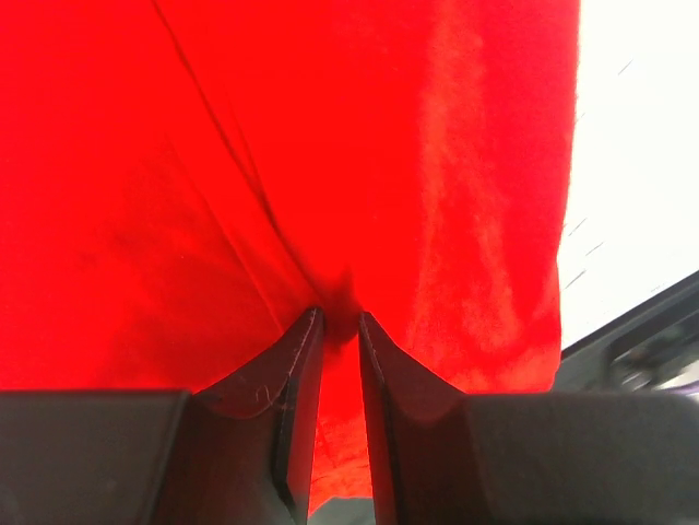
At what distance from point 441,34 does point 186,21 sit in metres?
0.06

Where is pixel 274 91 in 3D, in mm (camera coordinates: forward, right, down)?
(110, -17, -45)

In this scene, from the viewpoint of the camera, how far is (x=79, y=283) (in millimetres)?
122

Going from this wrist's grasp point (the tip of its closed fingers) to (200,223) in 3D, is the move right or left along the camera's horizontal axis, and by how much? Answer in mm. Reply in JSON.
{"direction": "left", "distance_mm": 39}

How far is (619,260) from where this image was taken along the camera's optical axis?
20.3cm

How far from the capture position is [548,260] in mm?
169

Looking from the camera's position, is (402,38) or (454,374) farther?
(454,374)

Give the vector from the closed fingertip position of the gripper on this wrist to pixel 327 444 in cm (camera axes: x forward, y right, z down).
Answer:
(2.3, -0.4, 5.4)

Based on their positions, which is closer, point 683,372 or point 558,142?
point 558,142

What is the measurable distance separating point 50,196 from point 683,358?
354 mm

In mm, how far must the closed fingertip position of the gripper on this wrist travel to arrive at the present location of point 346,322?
4

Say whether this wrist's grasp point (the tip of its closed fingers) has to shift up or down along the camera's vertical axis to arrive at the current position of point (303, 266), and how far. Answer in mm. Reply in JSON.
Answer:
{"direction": "up", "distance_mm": 18}

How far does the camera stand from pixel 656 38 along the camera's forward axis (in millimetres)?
139

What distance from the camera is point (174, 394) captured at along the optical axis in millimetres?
33

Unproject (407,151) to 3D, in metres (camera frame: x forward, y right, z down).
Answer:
(0.126, 0.020, -0.034)

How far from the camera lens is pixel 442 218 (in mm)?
143

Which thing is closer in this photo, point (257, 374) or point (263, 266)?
point (257, 374)

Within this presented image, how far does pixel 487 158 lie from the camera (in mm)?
138

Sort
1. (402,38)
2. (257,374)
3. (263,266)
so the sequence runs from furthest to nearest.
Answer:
1. (263,266)
2. (402,38)
3. (257,374)

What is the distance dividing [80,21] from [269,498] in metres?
0.11

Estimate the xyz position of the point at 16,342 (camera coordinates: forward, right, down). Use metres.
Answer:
(0.125, -0.096, 0.023)

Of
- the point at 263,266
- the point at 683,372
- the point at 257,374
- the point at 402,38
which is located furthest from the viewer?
the point at 683,372

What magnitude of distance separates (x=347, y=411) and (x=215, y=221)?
0.09 m

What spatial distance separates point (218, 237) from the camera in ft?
0.41

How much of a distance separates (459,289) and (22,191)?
0.456 ft

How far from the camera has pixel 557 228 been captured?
0.16 meters

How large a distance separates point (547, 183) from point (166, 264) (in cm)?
13.0
